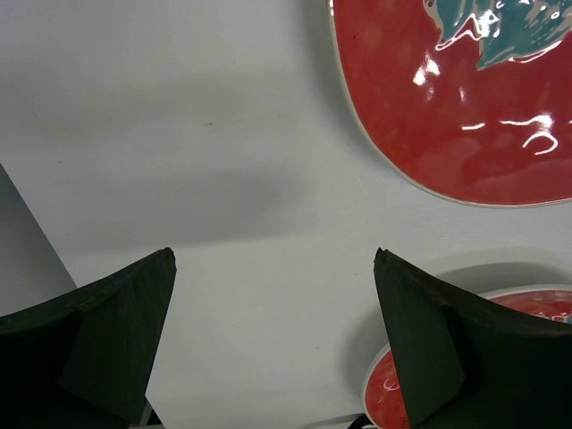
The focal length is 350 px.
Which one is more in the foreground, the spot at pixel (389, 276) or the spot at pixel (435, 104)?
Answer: The spot at pixel (389, 276).
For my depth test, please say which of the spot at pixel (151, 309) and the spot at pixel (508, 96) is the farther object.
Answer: The spot at pixel (508, 96).
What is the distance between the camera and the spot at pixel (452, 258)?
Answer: 24.4 cm.
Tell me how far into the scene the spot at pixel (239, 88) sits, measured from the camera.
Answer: 18.0 cm.
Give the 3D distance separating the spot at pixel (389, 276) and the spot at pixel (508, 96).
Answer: 11.7 cm.
